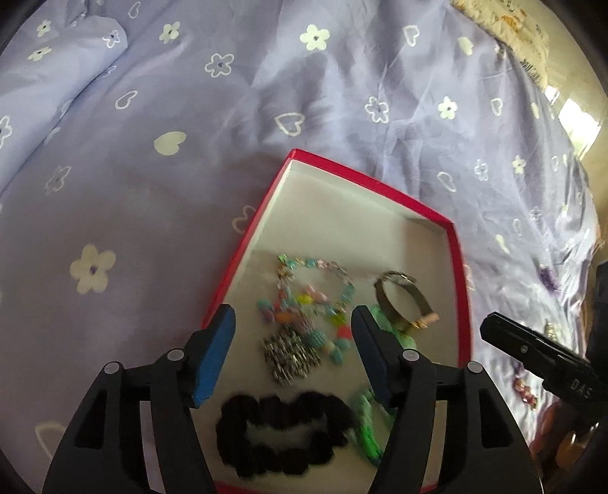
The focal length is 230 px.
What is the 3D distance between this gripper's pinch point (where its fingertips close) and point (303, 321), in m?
0.03

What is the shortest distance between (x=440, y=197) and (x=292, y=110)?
23.0cm

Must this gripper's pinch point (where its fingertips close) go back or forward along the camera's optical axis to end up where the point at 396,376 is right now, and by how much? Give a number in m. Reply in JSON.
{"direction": "back", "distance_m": 0.064}

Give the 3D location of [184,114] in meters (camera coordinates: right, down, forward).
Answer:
(-0.132, -0.165, 0.230)

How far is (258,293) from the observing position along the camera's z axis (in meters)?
0.17

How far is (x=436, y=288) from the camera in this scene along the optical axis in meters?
0.21

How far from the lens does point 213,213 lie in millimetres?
188

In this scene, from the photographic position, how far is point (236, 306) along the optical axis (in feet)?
0.51

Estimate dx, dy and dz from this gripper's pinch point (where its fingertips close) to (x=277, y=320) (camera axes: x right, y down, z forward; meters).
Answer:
(-0.011, 0.013, 0.025)

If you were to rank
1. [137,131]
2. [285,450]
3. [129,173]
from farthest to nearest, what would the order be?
1. [137,131]
2. [129,173]
3. [285,450]

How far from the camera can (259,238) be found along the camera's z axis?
0.627ft

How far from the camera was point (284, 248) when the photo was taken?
19.2 centimetres

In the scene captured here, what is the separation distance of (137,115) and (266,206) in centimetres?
22.6

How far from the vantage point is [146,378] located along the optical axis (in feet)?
0.20

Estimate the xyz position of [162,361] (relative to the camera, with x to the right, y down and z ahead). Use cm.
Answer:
(-4.7, 4.0, 6.7)

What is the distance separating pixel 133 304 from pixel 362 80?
0.38m

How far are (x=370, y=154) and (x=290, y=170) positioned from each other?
0.381ft

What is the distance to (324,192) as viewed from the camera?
239mm

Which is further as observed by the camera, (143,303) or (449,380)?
(143,303)

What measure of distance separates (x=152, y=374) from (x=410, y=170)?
342 mm

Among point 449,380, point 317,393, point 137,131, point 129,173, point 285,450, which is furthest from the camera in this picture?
point 137,131

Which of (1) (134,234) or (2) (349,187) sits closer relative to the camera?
(1) (134,234)

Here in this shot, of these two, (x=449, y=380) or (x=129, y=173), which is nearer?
(x=449, y=380)

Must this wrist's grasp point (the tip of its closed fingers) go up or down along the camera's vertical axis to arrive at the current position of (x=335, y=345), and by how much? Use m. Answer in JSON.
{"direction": "down", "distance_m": 0.034}

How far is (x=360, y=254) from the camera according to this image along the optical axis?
8.21 inches

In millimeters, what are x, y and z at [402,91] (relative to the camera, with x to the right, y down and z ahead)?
(166, -239, 267)

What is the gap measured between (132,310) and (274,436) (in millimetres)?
125
